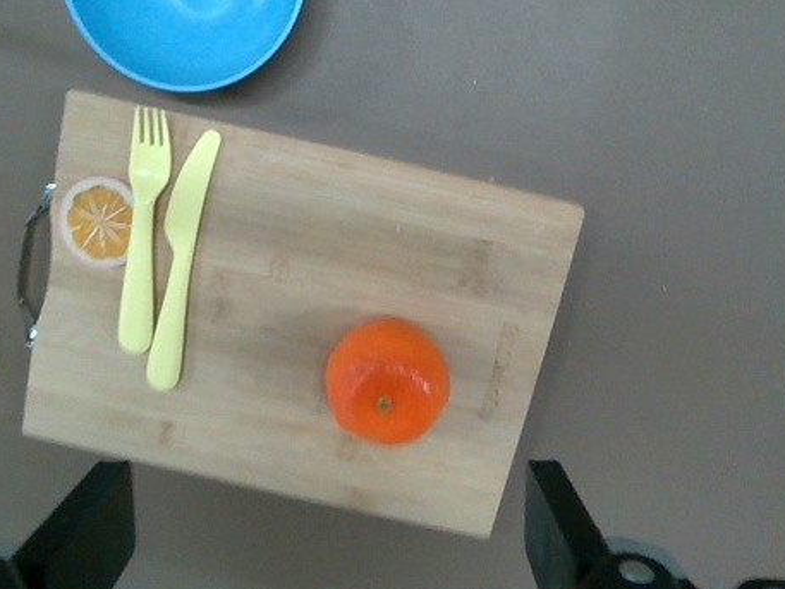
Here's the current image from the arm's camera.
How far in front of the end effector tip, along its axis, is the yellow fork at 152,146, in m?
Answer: roughly 0.256 metres
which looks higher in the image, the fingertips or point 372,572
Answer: the fingertips
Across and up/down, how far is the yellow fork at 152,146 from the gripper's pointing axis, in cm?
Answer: left: 12.7 centimetres / up: 8.8 centimetres
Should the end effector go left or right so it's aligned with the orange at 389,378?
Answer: right
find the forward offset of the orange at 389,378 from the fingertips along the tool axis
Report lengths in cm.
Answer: roughly 21.5 centimetres
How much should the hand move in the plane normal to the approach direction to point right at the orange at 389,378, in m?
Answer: right: 0.019 metres / down: 0.046 metres
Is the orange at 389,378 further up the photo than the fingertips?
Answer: yes
